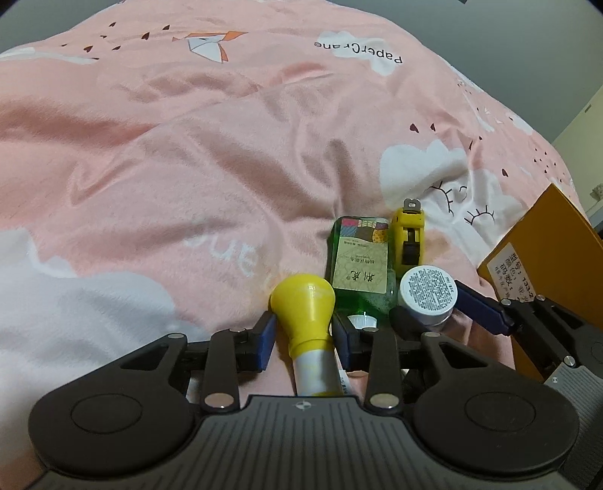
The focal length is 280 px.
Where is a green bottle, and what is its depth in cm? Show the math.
Pixel: (361, 274)
Endpoints: (327, 274), (393, 269)
Size in the image = √((393 − 327)² + (274 − 269)²) = 66 px
Physical size ≈ 4.6 cm
Depth = focal length × physical size ÷ size in the image = 280 × 4.6 ÷ 66 = 19.5 cm
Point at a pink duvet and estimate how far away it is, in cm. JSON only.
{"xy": [185, 152], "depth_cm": 15.8}
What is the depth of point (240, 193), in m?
0.174
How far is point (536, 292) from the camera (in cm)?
16.7
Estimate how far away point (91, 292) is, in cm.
8.0
